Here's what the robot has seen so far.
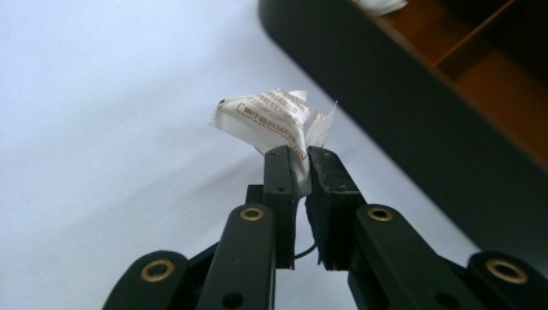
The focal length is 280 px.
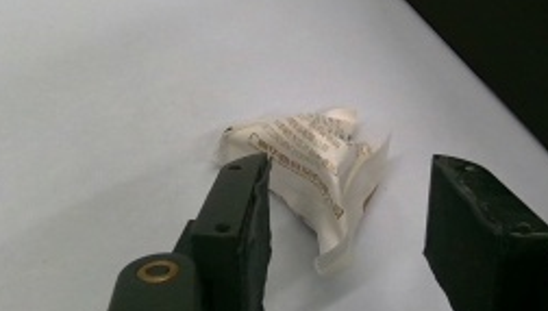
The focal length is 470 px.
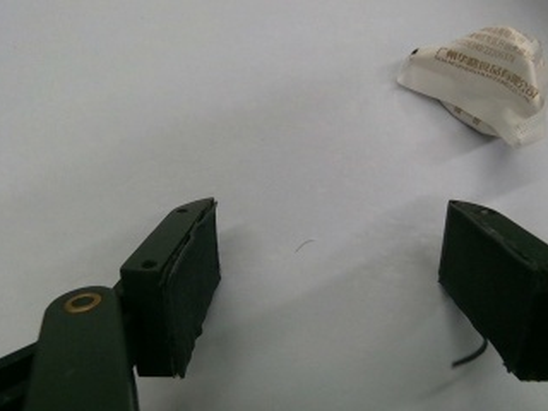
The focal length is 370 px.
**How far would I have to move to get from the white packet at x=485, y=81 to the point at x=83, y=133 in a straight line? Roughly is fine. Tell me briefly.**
They're about 13 cm apart.

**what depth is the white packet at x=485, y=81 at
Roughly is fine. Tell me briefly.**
11 cm.

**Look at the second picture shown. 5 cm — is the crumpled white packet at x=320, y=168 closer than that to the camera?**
no

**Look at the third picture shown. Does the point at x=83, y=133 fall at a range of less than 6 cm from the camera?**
no

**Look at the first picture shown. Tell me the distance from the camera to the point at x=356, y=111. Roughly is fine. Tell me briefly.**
It's 16 cm away.

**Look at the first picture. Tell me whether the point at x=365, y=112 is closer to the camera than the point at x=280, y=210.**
no

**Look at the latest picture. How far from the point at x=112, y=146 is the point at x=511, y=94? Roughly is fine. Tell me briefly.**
The distance is about 12 cm.

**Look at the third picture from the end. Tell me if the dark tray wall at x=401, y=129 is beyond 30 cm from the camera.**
no

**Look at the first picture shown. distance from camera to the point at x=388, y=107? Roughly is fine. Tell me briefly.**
Around 13 cm.

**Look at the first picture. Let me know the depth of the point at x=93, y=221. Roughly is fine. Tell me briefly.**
Its depth is about 13 cm.

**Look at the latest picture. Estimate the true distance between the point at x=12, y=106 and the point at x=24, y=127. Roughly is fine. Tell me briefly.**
Roughly 1 cm.

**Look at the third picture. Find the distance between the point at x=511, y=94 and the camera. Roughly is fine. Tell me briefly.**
It's 10 cm away.

